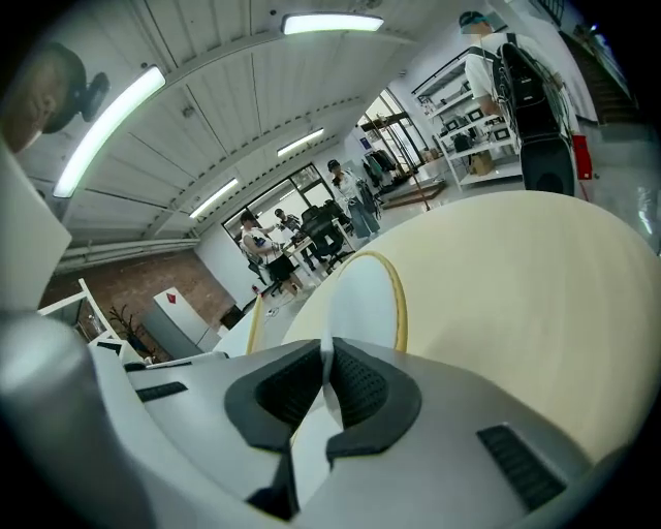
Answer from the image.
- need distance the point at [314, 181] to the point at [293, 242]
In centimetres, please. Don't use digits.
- Three hundred four centimetres
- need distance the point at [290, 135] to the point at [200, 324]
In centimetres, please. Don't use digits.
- Four hundred thirty-one centimetres
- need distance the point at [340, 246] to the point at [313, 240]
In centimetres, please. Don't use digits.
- Forty-six centimetres
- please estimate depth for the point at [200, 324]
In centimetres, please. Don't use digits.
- One hundred ninety-eight centimetres
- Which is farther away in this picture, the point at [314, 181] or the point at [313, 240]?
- The point at [314, 181]
